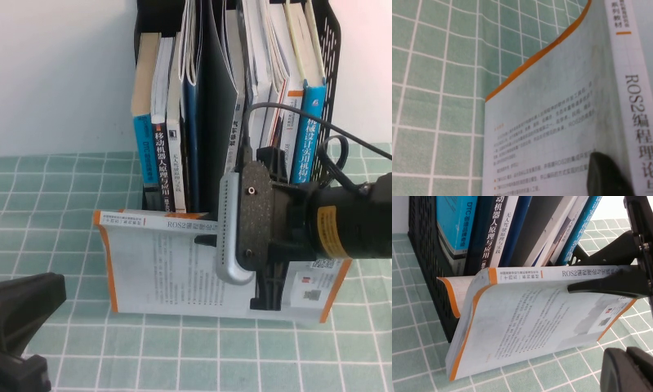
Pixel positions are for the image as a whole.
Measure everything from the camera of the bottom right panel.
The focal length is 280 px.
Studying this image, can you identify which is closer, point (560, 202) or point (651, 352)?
point (560, 202)

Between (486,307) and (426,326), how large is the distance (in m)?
0.21

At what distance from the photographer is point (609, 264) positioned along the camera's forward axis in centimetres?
29.6

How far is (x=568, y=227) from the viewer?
0.42m

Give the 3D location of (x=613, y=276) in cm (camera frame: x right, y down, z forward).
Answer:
(8.8, -1.7, 27.3)

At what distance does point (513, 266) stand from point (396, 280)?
0.699 feet

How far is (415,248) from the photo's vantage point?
53.7 centimetres

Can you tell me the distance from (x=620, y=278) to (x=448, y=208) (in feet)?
0.72

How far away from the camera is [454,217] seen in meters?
0.33

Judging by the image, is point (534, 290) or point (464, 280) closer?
point (534, 290)

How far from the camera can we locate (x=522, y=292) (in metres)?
0.26

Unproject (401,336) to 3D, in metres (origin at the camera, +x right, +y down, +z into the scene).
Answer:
(-0.179, 0.063, 0.412)

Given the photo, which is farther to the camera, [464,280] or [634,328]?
[634,328]

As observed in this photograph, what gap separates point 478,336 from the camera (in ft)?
0.99

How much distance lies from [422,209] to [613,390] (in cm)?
42.8

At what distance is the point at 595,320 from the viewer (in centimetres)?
40.4

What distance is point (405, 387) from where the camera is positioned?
36.5 centimetres

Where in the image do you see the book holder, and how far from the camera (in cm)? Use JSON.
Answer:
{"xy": [431, 252], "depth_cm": 44.8}
